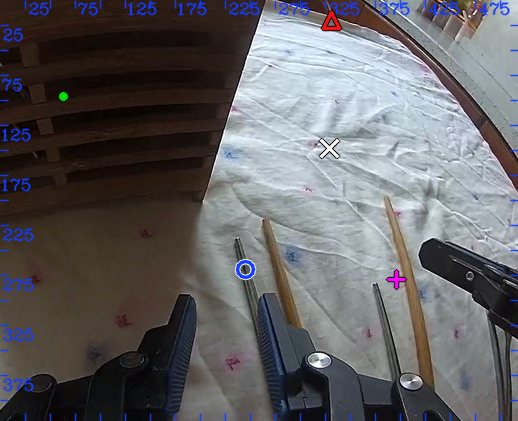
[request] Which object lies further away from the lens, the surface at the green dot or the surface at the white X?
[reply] the surface at the white X
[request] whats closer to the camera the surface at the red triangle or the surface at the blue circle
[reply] The nearer one is the surface at the blue circle.
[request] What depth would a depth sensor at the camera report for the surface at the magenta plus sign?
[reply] About 0.177 m.
